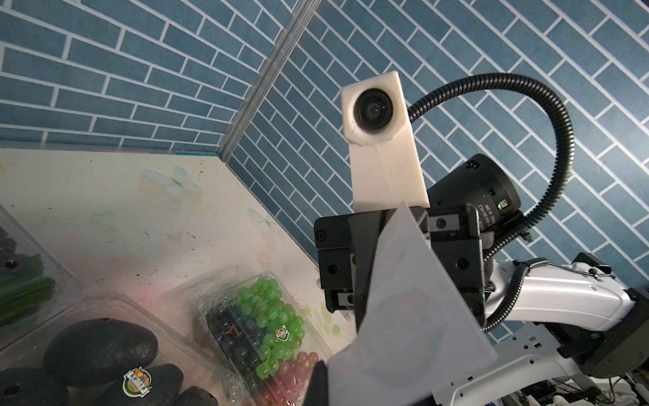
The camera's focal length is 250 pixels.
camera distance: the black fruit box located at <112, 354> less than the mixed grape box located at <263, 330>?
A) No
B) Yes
B)
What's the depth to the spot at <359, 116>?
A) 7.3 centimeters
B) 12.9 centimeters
B)
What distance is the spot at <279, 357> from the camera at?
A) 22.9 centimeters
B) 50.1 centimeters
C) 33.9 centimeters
C)
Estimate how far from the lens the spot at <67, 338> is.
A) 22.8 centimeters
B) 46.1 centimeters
A)
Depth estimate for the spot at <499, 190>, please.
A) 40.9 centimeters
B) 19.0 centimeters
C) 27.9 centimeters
B)
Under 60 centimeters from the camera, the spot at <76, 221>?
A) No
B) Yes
B)
